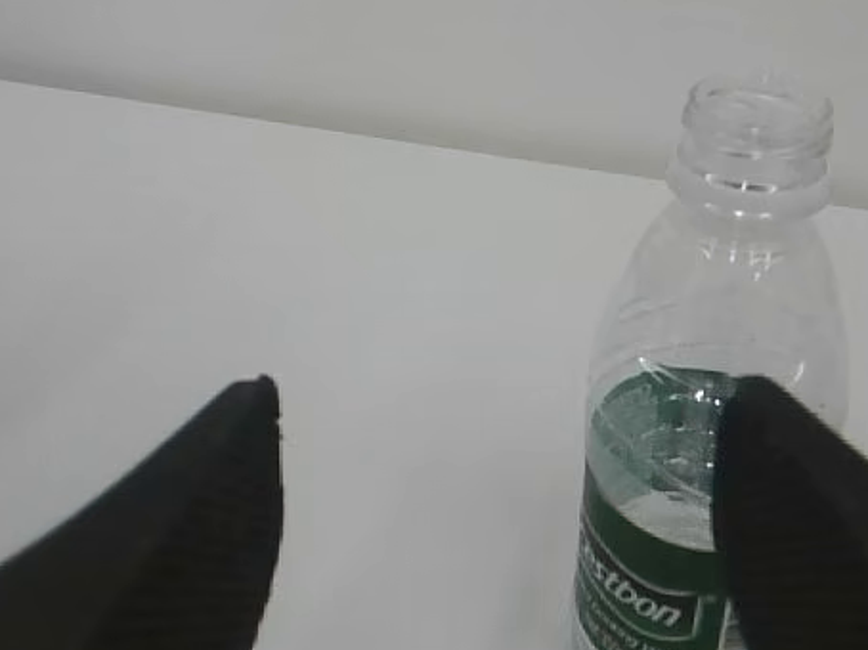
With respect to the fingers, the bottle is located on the right.
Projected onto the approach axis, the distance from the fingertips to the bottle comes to 73 mm.
